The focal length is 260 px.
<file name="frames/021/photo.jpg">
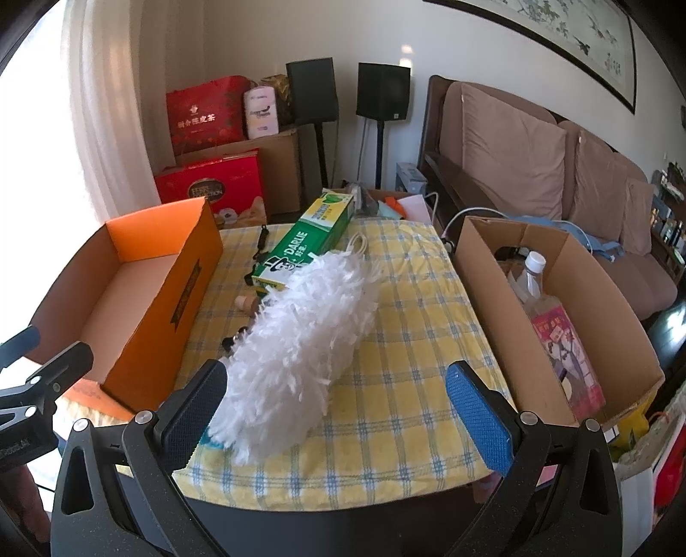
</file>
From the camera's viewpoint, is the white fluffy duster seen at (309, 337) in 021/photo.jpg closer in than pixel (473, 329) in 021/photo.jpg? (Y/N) Y
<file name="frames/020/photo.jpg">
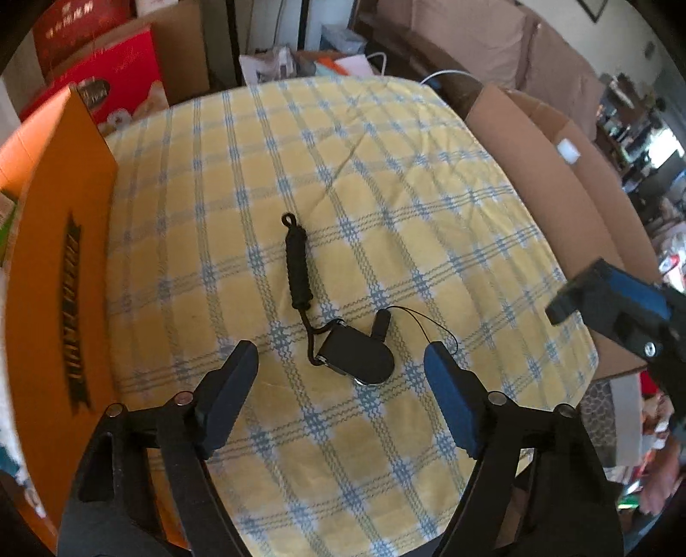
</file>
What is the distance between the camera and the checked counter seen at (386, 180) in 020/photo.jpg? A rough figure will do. 18 cm
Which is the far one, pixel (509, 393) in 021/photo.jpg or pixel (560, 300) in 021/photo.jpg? pixel (560, 300) in 021/photo.jpg
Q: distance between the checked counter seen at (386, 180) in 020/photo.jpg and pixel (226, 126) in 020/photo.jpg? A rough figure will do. 14 cm
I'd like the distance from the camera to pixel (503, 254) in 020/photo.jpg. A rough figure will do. 18 cm
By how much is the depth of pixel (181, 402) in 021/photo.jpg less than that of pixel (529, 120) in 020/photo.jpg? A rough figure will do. 11 cm
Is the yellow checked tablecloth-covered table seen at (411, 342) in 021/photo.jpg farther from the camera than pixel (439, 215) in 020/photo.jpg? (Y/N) Y
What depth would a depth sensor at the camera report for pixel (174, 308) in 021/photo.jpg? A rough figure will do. 23 cm
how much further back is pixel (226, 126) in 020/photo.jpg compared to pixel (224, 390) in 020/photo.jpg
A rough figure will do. 11 cm
